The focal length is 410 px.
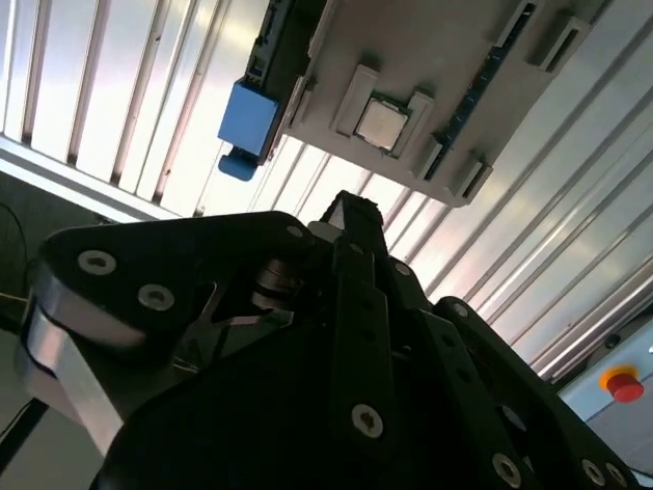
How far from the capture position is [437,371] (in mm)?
87

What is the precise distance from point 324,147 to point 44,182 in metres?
0.26

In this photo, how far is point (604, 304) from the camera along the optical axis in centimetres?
42.1

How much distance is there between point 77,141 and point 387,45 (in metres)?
0.28

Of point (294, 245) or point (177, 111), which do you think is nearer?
point (294, 245)

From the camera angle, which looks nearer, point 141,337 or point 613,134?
point 141,337

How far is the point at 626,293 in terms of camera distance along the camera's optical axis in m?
0.41

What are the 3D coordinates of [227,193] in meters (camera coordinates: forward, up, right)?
(0.378, 0.047, -0.091)

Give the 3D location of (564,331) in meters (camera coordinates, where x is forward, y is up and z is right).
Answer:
(0.443, -0.094, 0.258)

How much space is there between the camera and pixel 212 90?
33.1 cm

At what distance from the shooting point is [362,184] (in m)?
0.37

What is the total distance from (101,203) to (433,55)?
1.053 feet

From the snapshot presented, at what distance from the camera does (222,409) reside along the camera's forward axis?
0.07 metres

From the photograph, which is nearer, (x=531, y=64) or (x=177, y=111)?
(x=531, y=64)

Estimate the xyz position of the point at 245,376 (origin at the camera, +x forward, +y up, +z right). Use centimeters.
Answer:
(7.3, -2.3, -1.4)

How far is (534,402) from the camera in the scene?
0.327ft

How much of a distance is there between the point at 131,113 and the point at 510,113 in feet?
1.02

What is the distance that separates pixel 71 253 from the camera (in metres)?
0.07

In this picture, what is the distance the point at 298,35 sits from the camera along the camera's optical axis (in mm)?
167

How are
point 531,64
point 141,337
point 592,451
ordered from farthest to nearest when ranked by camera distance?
1. point 531,64
2. point 592,451
3. point 141,337

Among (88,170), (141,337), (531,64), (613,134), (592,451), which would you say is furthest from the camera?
(88,170)

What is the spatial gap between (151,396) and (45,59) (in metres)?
0.36

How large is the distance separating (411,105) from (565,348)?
0.33 meters
